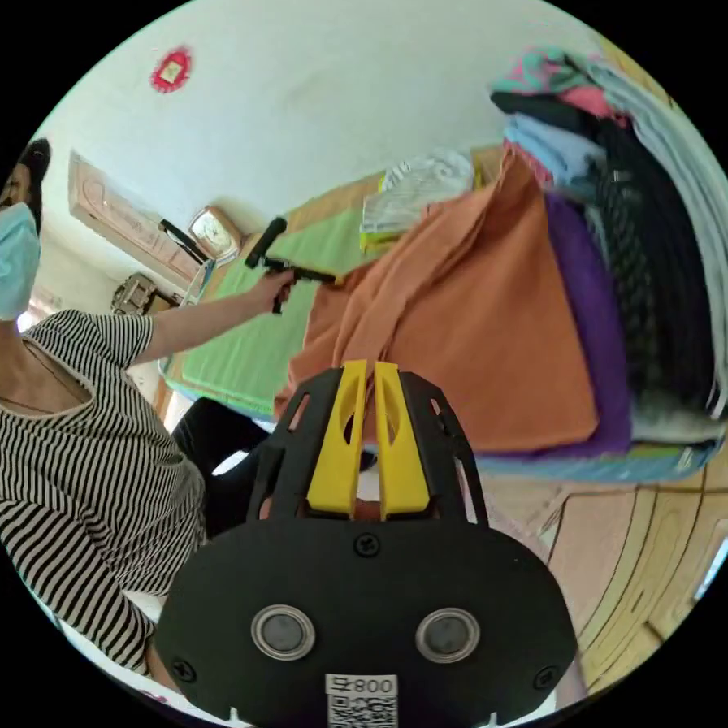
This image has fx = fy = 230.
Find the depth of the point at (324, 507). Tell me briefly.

The point at (324, 507) appears at a camera distance of 57 millimetres.

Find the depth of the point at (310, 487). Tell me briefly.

The point at (310, 487) appears at a camera distance of 62 millimetres.

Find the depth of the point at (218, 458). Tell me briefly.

The point at (218, 458) appears at a camera distance of 631 millimetres.

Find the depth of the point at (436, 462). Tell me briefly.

The point at (436, 462) appears at a camera distance of 68 millimetres.

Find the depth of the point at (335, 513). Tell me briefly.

The point at (335, 513) appears at a camera distance of 57 millimetres.

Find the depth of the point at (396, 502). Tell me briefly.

The point at (396, 502) appears at a camera distance of 59 millimetres.

